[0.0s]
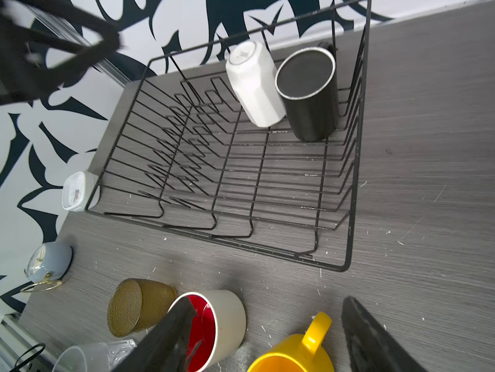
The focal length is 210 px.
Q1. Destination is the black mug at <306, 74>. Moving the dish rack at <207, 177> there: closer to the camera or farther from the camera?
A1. closer

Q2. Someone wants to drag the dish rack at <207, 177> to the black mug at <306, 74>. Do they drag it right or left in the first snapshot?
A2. right

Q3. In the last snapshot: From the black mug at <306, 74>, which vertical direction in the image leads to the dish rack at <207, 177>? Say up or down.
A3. down

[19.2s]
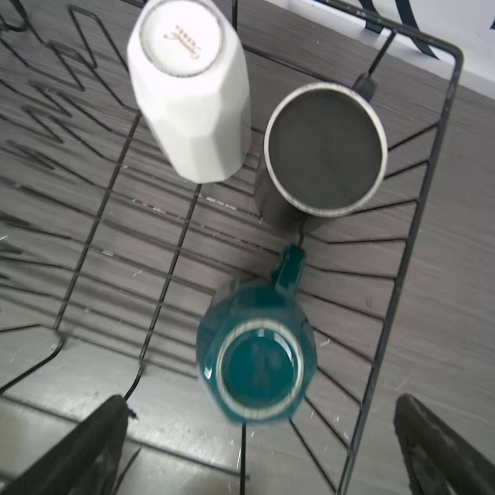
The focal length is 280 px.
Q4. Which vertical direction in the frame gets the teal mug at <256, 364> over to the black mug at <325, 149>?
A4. up

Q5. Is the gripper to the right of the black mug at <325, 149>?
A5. No.

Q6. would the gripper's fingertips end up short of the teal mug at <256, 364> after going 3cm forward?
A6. Yes.

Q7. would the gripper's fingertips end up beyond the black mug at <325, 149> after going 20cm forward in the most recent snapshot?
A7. Yes.

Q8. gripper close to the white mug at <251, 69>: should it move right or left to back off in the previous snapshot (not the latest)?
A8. right

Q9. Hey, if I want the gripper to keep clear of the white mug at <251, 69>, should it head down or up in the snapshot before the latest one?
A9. down

